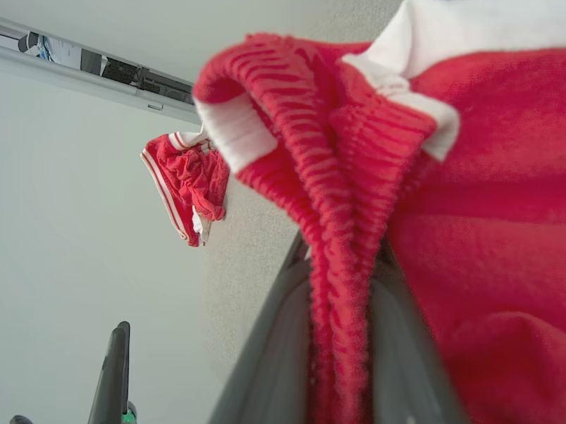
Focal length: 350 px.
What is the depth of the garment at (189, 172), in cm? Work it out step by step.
Real size ~ 14.1 cm
Endpoints: (171, 133), (211, 220)
Size in the image = sqrt((211 - 171)**2 + (220 - 133)**2) = 96 px
Distance = focal length * real size / size in the image = 350 * 14.1 / 96 = 51.4 cm
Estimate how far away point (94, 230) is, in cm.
84.1
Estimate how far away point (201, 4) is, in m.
0.841
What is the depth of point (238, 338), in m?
0.387
